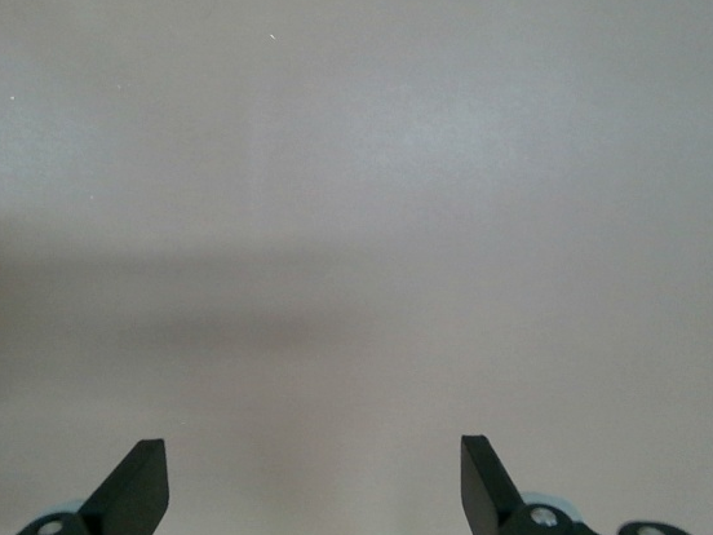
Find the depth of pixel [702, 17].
about 588mm
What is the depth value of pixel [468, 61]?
about 601mm
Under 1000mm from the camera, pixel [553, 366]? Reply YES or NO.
YES
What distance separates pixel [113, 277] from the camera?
about 652mm
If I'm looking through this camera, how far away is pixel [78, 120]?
about 620mm
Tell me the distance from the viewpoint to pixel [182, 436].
about 686mm
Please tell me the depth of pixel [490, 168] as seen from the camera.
about 622mm
